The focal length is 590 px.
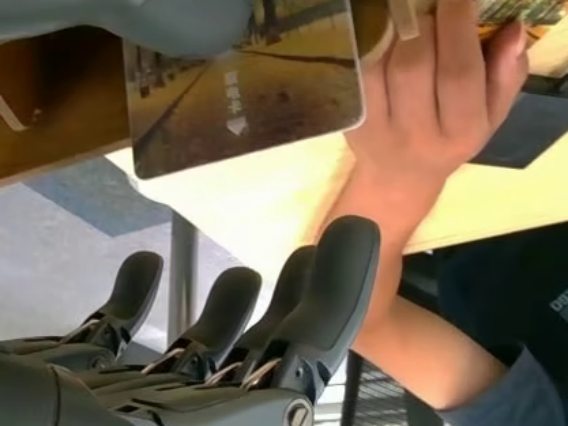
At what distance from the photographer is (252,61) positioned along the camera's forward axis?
0.386 feet

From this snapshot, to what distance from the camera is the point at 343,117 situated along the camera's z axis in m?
0.110

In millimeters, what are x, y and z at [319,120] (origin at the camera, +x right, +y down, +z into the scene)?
(6, -17, 111)

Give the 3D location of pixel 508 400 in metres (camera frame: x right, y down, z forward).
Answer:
(0.169, 0.143, 0.456)

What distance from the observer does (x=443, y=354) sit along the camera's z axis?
449 millimetres

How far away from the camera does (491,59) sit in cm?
25.5

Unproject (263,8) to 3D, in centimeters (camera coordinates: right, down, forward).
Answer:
(-0.4, -4.0, 11.9)

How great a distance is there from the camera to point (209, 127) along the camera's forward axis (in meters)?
0.118

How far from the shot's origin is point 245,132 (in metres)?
0.115

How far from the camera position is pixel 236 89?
11.8 centimetres

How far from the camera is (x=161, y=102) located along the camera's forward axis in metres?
0.123

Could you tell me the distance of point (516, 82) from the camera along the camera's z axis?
0.849 feet

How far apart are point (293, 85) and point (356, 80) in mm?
12
